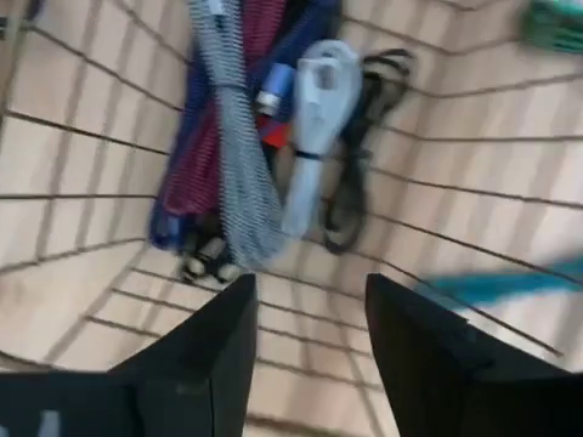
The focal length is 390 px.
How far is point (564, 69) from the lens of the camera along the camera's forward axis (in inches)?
10.59

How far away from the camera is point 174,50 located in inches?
9.52

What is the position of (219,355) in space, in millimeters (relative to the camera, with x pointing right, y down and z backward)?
(-12, 22, -62)

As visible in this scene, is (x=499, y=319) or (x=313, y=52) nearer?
(x=313, y=52)

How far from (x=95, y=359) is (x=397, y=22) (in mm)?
298

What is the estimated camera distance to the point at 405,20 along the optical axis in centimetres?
25.6

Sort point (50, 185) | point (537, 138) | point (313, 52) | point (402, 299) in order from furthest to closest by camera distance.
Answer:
point (537, 138) > point (50, 185) > point (313, 52) > point (402, 299)

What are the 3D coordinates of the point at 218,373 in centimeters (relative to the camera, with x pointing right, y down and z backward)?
(-1.1, 2.4, -6.1)

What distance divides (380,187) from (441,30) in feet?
0.354

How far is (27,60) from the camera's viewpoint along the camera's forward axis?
23.3cm

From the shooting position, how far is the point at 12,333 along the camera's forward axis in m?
0.252

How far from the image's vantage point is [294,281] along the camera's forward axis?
0.269 metres

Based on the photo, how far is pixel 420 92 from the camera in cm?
26.3

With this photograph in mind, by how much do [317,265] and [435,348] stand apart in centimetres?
19.8

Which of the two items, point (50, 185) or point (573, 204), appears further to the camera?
point (573, 204)

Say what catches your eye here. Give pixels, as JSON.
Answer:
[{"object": "grey braided cable", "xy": [233, 145]}]

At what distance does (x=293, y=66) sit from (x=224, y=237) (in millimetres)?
107

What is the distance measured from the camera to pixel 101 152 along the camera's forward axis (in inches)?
9.63
